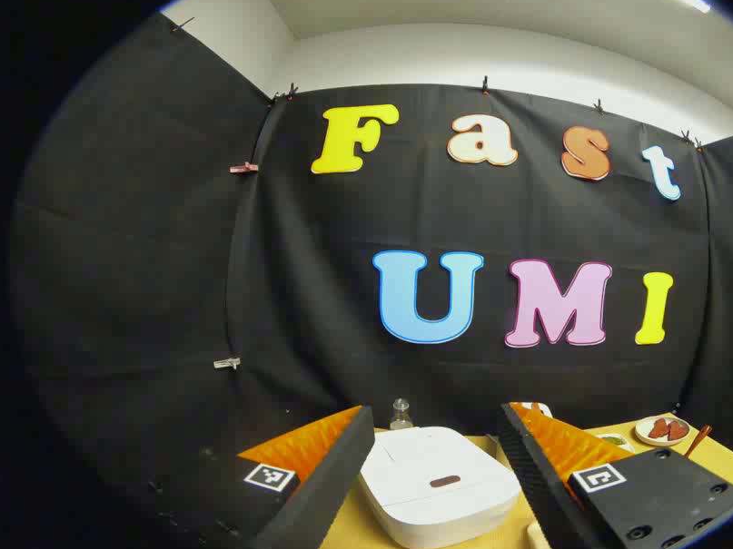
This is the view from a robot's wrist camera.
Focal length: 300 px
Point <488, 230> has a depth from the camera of 32 inches.
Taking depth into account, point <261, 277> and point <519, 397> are 38 inches apart.
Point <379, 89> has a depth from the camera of 36 inches.
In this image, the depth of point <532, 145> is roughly 30 inches.
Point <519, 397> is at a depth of 29 inches.
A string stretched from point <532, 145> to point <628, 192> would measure 16 inches.
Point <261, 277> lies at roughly 38 inches from the camera.
